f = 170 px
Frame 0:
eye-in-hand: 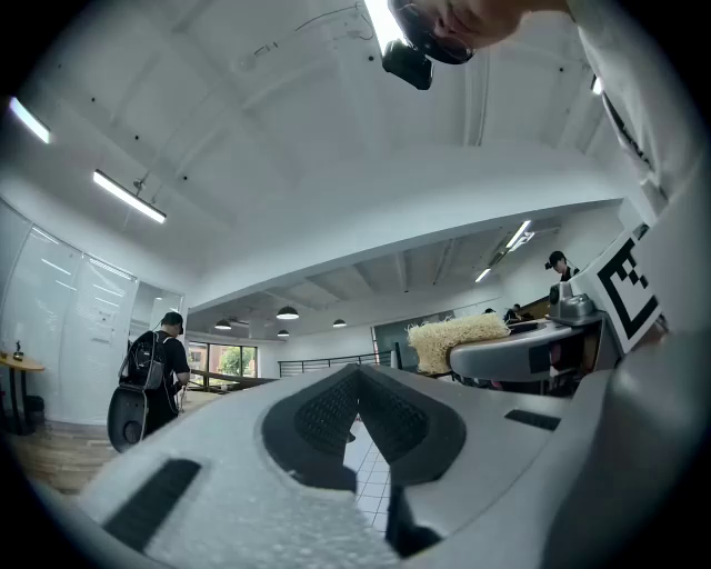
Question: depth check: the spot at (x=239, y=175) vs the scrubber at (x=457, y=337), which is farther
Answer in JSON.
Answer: {"estimate": "spot at (x=239, y=175)"}

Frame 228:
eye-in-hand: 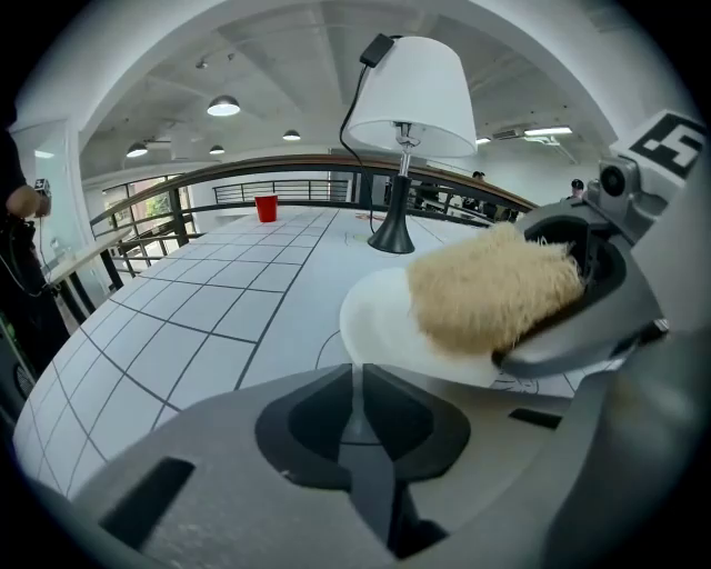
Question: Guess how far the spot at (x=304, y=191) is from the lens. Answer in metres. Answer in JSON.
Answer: {"estimate_m": 5.2}

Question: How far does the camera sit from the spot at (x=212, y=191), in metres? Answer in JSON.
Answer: {"estimate_m": 4.6}

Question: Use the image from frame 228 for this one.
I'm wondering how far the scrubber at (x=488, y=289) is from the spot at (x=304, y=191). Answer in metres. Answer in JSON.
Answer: {"estimate_m": 6.3}

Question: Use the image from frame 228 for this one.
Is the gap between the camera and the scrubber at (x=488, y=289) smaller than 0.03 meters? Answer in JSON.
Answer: {"estimate": false}

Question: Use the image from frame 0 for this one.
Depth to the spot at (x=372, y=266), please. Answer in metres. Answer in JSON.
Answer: {"estimate_m": 4.8}

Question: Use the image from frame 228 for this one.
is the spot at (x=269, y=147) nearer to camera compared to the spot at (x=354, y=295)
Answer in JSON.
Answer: {"estimate": false}

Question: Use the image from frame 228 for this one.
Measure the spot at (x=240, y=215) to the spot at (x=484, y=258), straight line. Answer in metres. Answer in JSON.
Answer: {"estimate_m": 6.3}

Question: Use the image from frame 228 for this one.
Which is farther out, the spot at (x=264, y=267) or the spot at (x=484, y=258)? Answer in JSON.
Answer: {"estimate": "spot at (x=264, y=267)"}

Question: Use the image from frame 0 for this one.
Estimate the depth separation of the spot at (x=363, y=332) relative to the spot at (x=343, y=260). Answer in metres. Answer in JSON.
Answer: {"estimate_m": 4.7}

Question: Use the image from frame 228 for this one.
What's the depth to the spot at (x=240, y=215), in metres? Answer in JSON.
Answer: {"estimate_m": 4.6}

